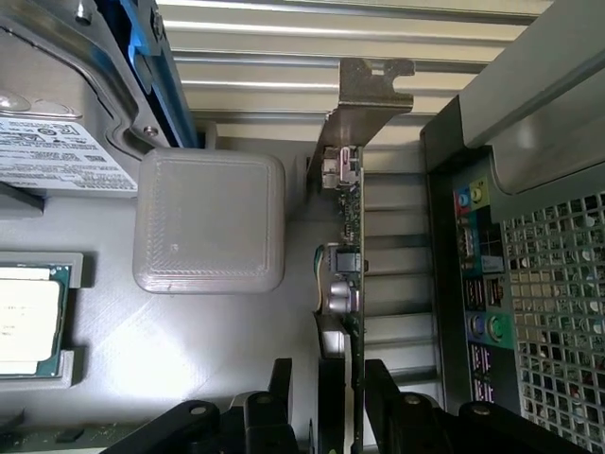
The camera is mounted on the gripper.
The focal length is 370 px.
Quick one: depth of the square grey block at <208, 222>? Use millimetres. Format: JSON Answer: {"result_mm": 70}
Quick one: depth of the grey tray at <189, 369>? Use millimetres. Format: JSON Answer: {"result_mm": 195}
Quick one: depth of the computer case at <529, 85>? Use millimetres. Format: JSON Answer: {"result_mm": 141}
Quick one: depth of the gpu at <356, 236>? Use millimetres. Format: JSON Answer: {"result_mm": 134}
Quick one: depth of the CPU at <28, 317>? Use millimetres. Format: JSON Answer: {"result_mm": 175}
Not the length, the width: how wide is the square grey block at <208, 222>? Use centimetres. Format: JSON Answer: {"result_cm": 2.8}
